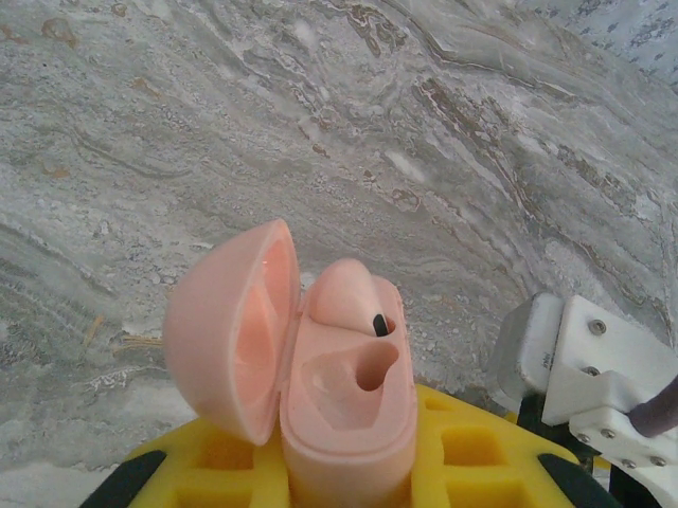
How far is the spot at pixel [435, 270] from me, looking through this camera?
26.0 centimeters
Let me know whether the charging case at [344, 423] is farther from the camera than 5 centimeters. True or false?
true
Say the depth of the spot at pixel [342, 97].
27.2 centimeters
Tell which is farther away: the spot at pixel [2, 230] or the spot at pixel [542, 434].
the spot at pixel [2, 230]
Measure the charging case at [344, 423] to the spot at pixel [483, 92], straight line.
36.0 centimeters
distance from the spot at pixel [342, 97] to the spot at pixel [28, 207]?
18.5 centimeters
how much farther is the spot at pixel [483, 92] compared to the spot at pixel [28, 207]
19.2 centimeters
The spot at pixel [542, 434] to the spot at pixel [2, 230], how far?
20.9 centimeters
